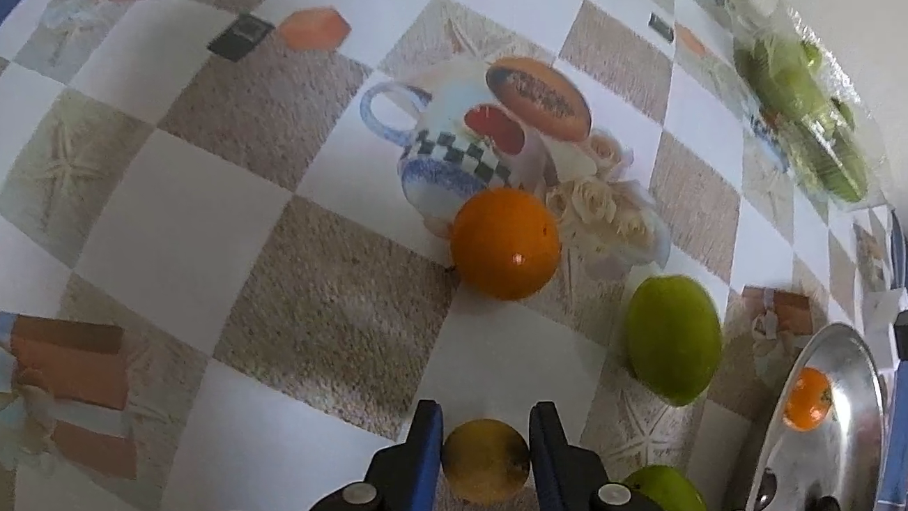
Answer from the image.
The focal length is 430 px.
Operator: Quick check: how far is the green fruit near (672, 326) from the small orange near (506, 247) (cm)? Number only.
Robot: 6.8
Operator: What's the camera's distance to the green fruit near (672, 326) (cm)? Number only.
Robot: 14.3
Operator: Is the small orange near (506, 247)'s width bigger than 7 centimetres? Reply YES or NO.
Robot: NO
